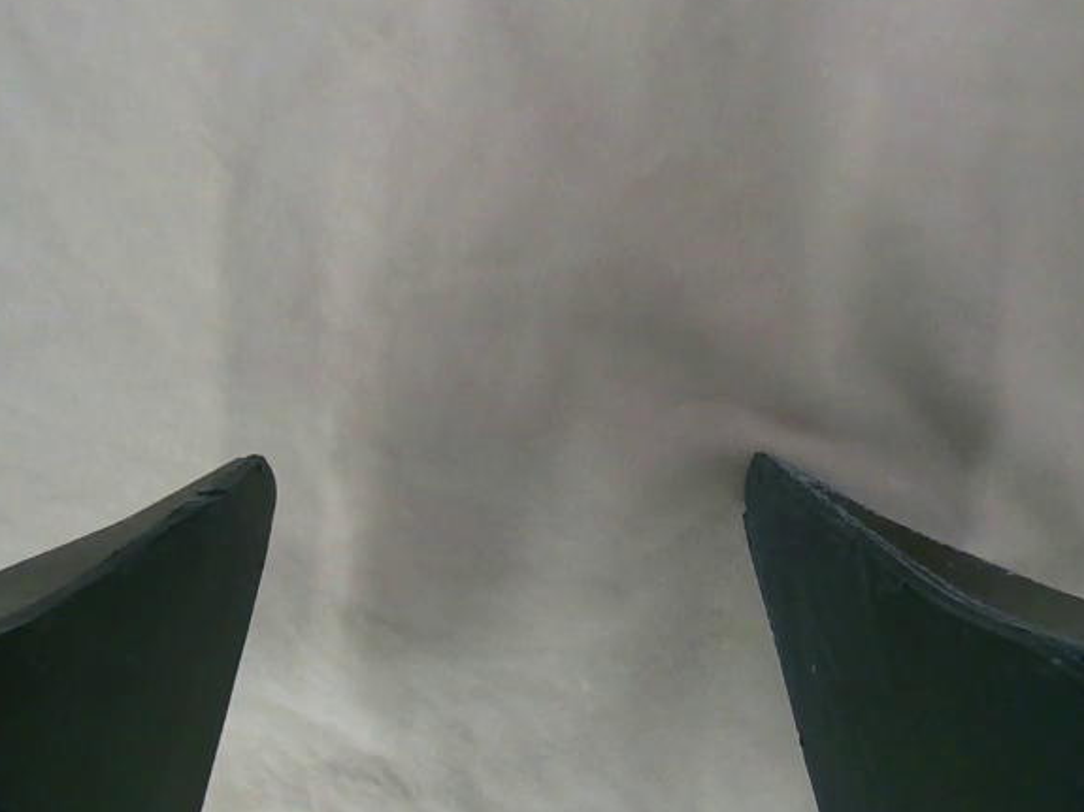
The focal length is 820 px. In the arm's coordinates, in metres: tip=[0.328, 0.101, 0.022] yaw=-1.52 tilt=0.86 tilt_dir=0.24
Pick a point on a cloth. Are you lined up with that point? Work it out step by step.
Cloth: pixel (498, 219)
Spot straight below the gripper: (524, 464)
Gap right in the image ≈ -0.005 m
Gap up in the image ≈ 0.048 m
Image right, in the arm's axes = (cos(yaw), sin(yaw)) = (cos(-1.52), sin(-1.52)) = (0.051, -0.999)
Image up, in the arm's axes = (-sin(yaw), cos(yaw)) = (0.999, 0.051)
Move = gap right * image right + gap up * image up = -0.005 * (0.051, -0.999) + 0.048 * (0.999, 0.051) = (0.048, 0.007) m
New position = tip + move = (0.328, 0.101) + (0.048, 0.007) = (0.376, 0.108) m
Distance to move = sqrt(0.048^2 + 0.007^2) = 0.049 m
Lined up (within 0.02 m)? 0.049 >= 0.02, so no
